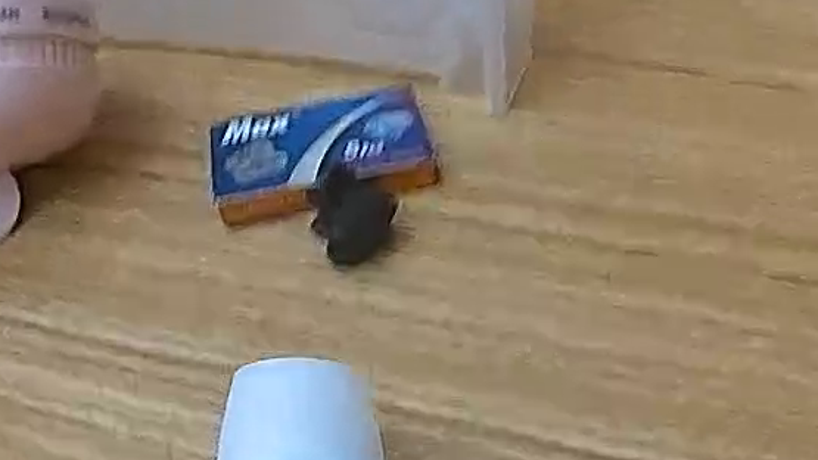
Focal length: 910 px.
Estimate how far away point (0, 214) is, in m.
0.20
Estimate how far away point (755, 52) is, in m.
0.20
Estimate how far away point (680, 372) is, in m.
0.15
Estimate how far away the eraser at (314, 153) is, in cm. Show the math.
Actual span ≈ 4.8 cm
Edge pixels: (209, 176), (428, 129)
Span in pixels = sqrt((428 - 209)^2 + (176 - 129)^2) = 224 px
Distance from the camera = focal length * actual span / span in pixels = 910 * 4.8 / 224 = 19.5 cm
